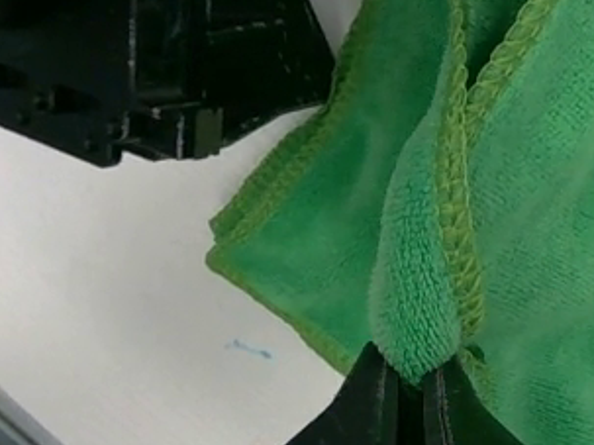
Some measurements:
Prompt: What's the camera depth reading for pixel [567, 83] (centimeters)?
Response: 15.6 cm

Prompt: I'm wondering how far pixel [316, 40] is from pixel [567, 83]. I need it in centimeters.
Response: 7.6 cm

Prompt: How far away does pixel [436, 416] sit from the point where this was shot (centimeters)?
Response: 10.1 cm

